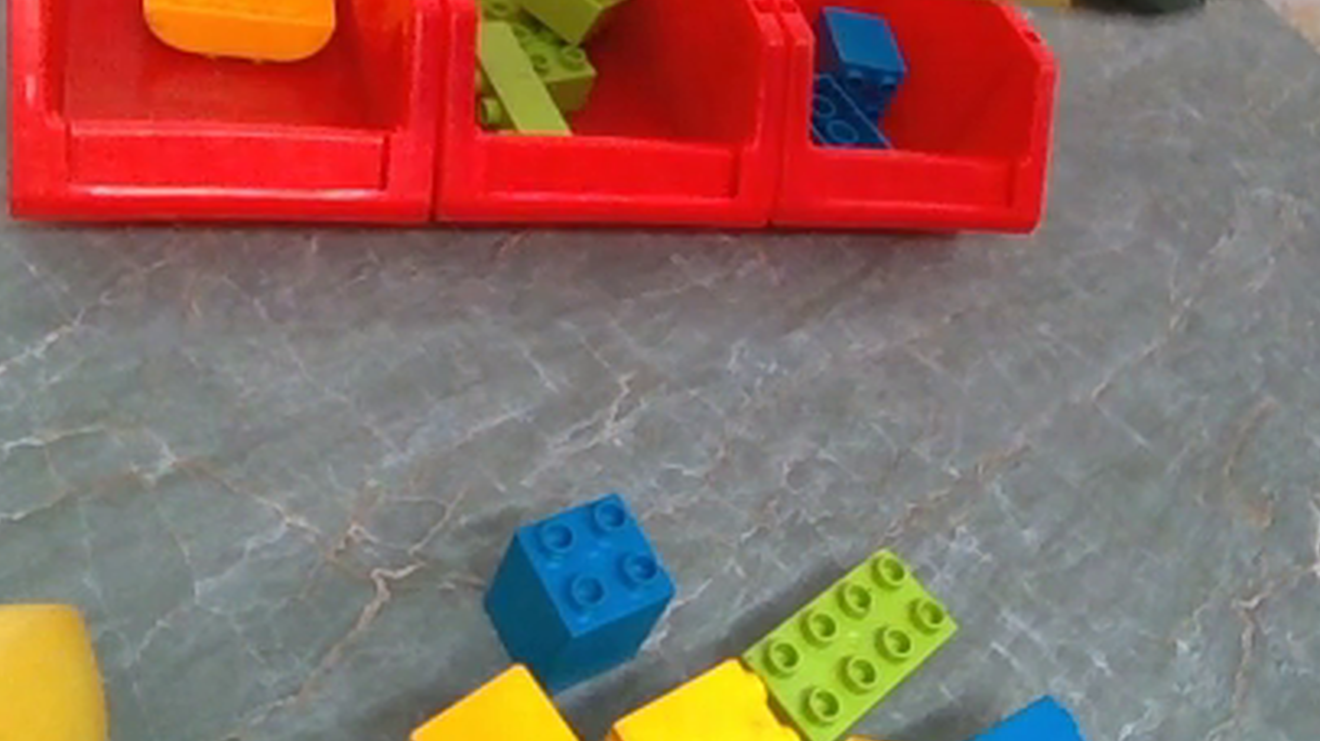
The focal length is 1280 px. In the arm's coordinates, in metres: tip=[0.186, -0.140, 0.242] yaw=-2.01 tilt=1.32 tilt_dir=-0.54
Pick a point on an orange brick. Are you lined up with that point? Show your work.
Orange brick: at (232, 8)
Where the gripper would land if it went straight down: below the image
Gap right in the image ≈ -0.105 m
Gap up in the image ≈ 0.329 m
Image right, in the arm's axes = (cos(yaw), sin(yaw)) = (cos(-2.01), sin(-2.01)) = (-0.425, -0.905)
Image up, in the arm's axes = (-sin(yaw), cos(yaw)) = (0.905, -0.425)
Move = gap right * image right + gap up * image up = -0.105 * (-0.425, -0.905) + 0.329 * (0.905, -0.425) = (0.342, -0.045) m
Target = tip + move = (0.186, -0.140) + (0.342, -0.045) = (0.528, -0.185) m
Distance to move = sqrt(0.342^2 + (-0.045)^2) = 0.345 m
Lined up (within 0.02 m)? 0.345 >= 0.02, so no
